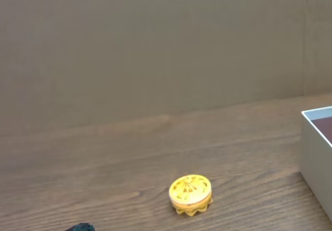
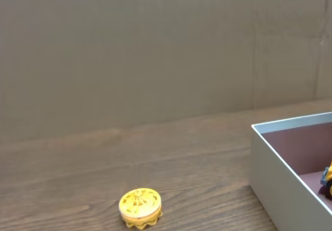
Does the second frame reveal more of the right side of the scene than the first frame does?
yes
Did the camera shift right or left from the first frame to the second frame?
right
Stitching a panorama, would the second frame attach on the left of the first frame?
no
